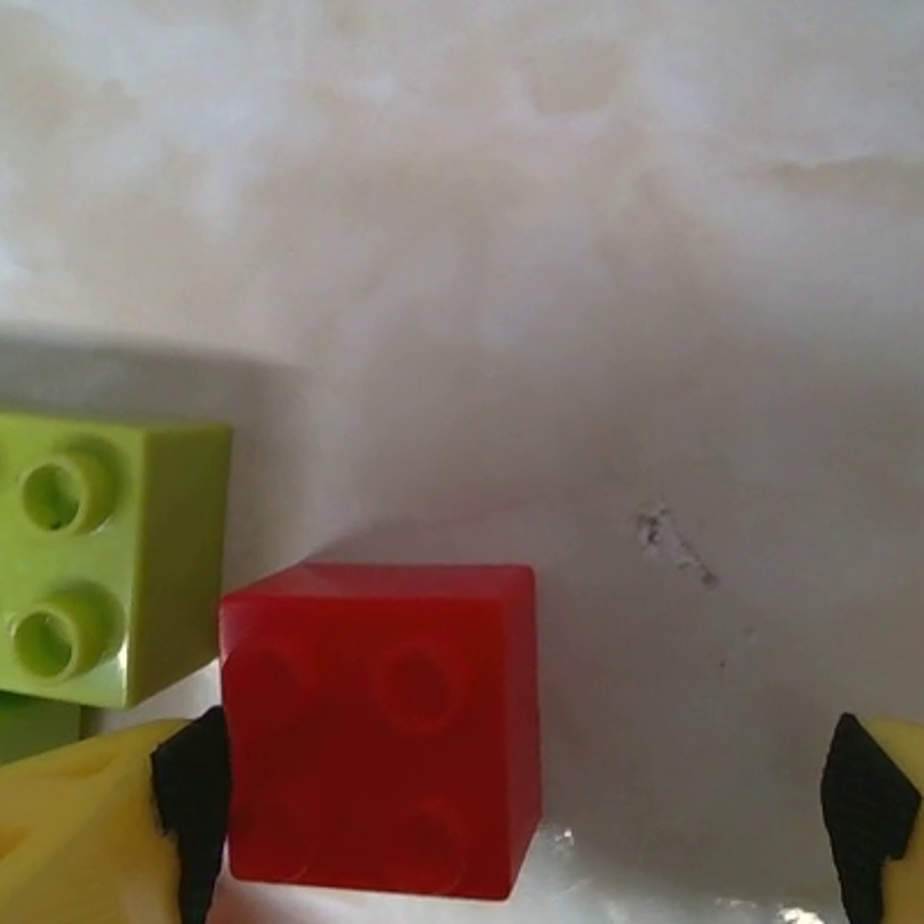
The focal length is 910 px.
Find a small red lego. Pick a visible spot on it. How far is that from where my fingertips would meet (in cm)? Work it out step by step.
Where the fingertips would meet: pixel (524, 764), depth: about 9.3 cm
Small red lego: pixel (385, 724), depth: about 9.3 cm
Forward = object depth - fingertip depth = 9.3 - 9.3 = 0.0 cm
Right of the fingertips: about -1.4 cm
Down from the fingertips: about -0.4 cm
Straight-line distance = sqrt(forward^2 + right^2 + down^2) = sqrt(0.0^2 + (-1.4)^2 + (-0.4)^2) = 1.5 cm
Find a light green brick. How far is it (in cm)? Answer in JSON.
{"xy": [3, 540], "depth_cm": 10.5}
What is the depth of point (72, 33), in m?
0.119
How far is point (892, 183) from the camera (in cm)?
10.0
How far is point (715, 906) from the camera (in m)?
0.106
